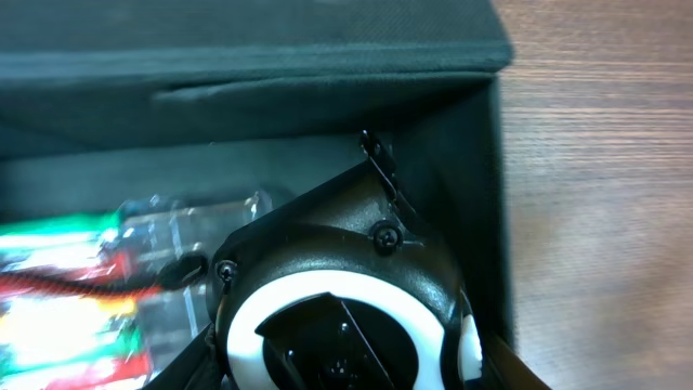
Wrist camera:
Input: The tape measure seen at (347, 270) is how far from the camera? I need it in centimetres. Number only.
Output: 7.0
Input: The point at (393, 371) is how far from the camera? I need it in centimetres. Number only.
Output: 7.3
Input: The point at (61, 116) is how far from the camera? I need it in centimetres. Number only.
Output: 8.7
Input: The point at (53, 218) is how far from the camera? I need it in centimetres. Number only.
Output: 13.5
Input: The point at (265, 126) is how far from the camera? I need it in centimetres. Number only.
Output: 12.4
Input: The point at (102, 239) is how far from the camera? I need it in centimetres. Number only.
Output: 13.6
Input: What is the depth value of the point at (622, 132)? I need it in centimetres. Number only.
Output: 19.1
